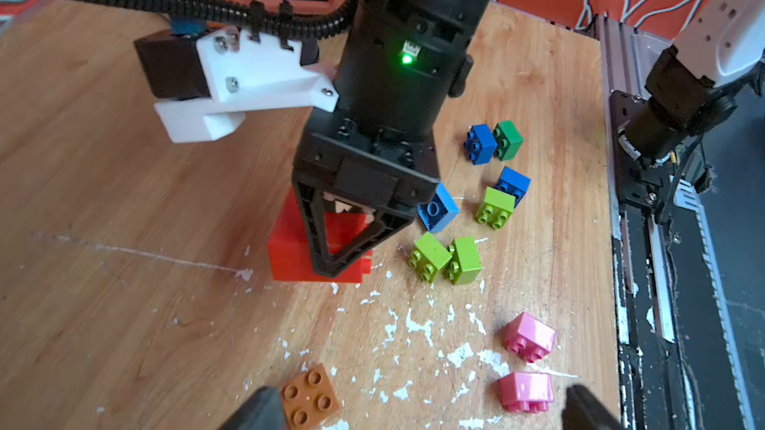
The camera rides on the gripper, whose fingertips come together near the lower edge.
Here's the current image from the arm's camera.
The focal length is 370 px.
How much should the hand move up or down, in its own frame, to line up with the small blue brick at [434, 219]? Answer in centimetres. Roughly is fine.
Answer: Go 10 cm down.
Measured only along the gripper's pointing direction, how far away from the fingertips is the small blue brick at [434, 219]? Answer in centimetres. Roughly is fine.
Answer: 26 cm in the pointing direction.
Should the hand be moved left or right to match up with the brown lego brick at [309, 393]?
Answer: The answer is left.
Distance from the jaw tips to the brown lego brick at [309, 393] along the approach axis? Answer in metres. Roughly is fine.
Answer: Still 0.11 m.
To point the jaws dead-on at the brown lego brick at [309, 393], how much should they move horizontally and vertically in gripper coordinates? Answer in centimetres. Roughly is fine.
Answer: Move the gripper 8 cm left and 15 cm down.
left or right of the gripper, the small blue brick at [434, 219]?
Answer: Confirmed: right.
